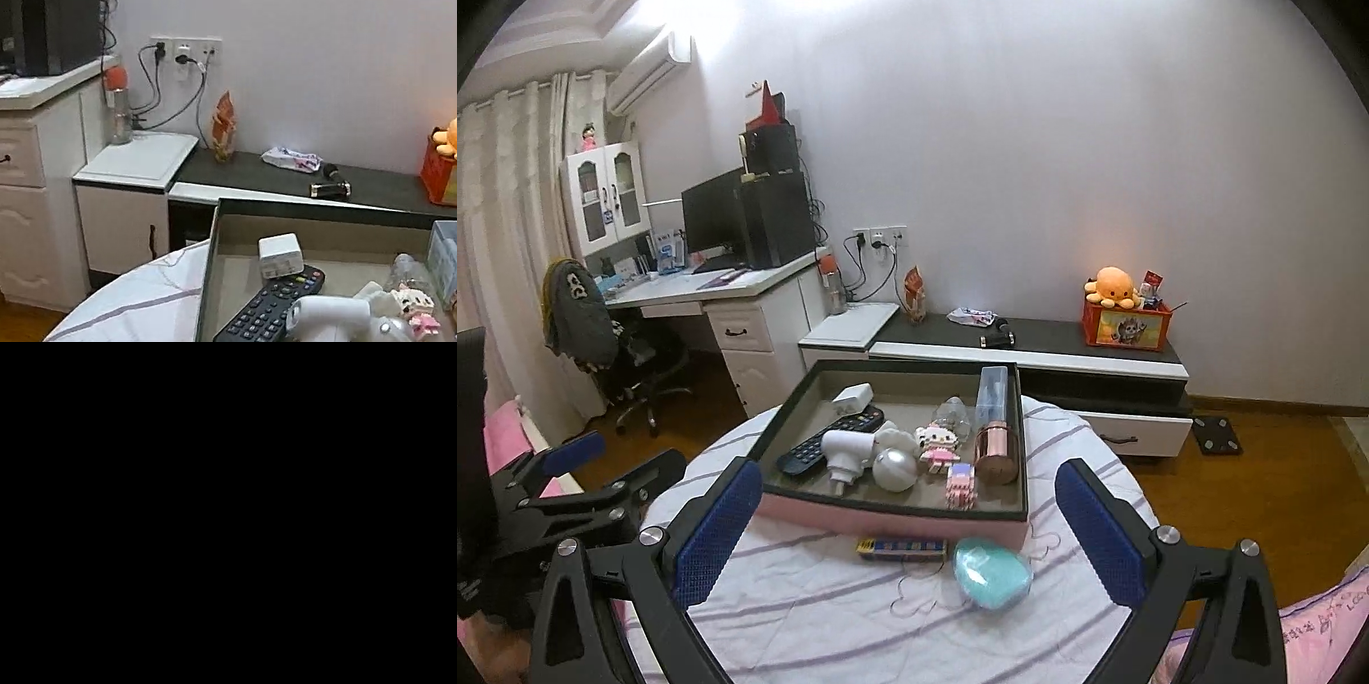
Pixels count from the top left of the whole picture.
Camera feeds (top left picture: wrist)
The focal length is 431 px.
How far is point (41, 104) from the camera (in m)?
1.015
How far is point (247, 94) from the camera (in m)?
1.410
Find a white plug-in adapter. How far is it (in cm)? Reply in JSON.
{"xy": [326, 330], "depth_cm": 31.6}
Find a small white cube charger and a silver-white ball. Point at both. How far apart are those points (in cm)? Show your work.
Small white cube charger: pixel (279, 255), depth ≈ 40.3 cm
Silver-white ball: pixel (387, 340), depth ≈ 31.2 cm
Offset in the image plane ≈ 10.0 cm
Depth offset = 40.3 − 31.2 = 9.1 cm
Total distance = √(offset in the image plane² + depth offset²) = √(10.0² + 9.1²) = 13.5 cm
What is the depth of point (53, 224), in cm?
114.5
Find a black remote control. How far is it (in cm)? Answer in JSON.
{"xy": [264, 319], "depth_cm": 35.4}
